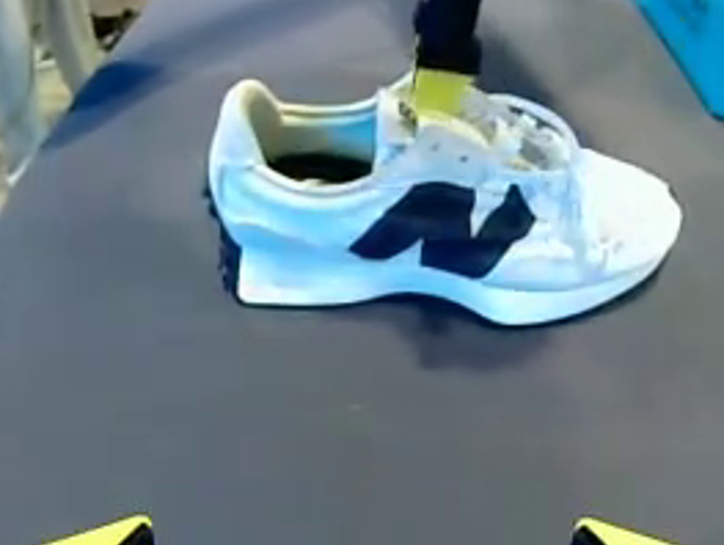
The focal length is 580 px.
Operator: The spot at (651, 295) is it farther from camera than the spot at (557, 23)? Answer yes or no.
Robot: no
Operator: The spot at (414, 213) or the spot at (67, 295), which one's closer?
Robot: Checking the spot at (67, 295) against the spot at (414, 213), the one with less depth is the spot at (414, 213).
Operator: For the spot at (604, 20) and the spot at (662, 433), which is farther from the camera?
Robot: Seen from the camera, of the spot at (604, 20) and the spot at (662, 433) the further one is the spot at (604, 20).
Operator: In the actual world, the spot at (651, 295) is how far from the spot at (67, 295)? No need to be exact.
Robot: The 3D distance between the spot at (651, 295) and the spot at (67, 295) comes to 39 cm.
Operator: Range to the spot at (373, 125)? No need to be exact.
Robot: From where the picture was taken, the spot at (373, 125) is about 33 cm away.
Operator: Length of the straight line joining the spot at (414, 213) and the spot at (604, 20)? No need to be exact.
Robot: The distance separating the spot at (414, 213) and the spot at (604, 20) is roughly 51 cm.
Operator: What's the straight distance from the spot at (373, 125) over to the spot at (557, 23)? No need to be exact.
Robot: The segment joining the spot at (373, 125) and the spot at (557, 23) has a length of 41 cm.
